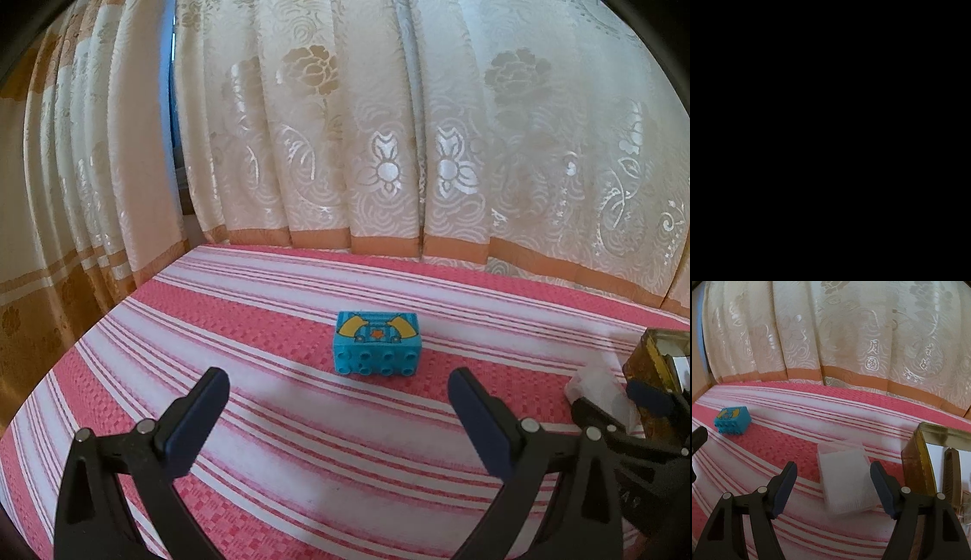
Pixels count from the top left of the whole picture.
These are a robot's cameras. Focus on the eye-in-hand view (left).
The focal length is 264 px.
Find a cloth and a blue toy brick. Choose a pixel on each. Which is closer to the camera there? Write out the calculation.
Cloth: at (259, 431), depth ≈ 15.6 cm
Blue toy brick: at (378, 343), depth ≈ 18.0 cm
Comparison: 15.6 < 18.0
Closer to the camera: cloth
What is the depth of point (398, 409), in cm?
16.6
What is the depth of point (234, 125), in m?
0.29
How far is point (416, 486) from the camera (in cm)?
11.8
